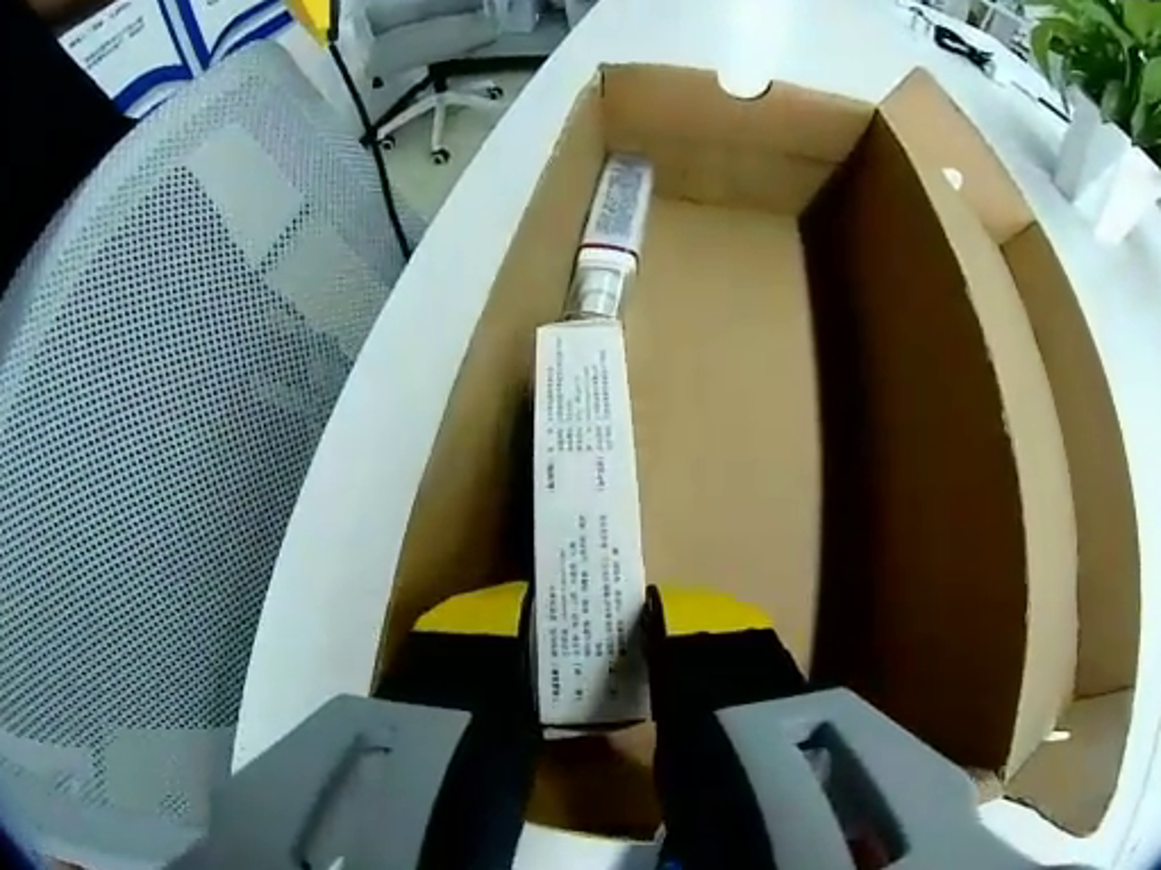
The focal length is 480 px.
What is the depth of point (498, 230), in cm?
27.5
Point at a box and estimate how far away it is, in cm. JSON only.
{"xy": [921, 407], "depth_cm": 14.8}
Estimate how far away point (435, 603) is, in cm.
10.8
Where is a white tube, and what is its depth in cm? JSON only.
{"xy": [616, 214], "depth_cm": 23.0}
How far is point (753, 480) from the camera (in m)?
0.187
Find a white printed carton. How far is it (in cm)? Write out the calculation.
Position in the image: (587, 498)
Edge pixels: (534, 525), (638, 521)
Span in pixels = √((638 - 534)² + (525 - 521)²) = 104 px
Actual span ≈ 2.7 cm
Distance = focal length · actual span / span in pixels = 480 · 2.7 / 104 = 12.5 cm
